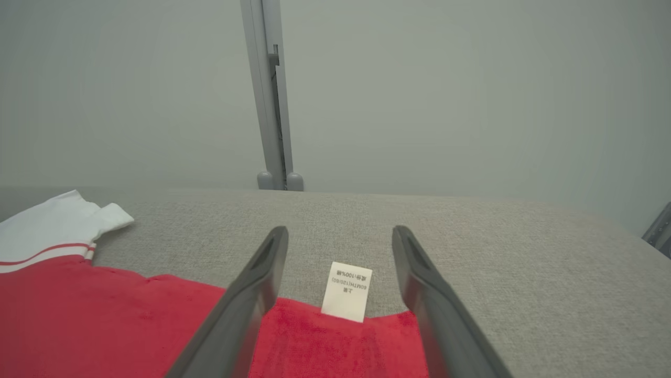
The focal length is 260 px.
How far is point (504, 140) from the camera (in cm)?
52.9
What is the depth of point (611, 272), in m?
0.204
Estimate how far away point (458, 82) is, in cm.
48.0
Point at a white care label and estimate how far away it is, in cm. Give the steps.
Location: (346, 295)
Edges: (341, 317), (353, 265)
Size in the image = √((353 − 341)² + (317 − 265)²) = 53 px
Actual size ≈ 3.0 cm
Depth = focal length × actual size / size in the image = 260 × 3.0 / 53 = 14.7 cm
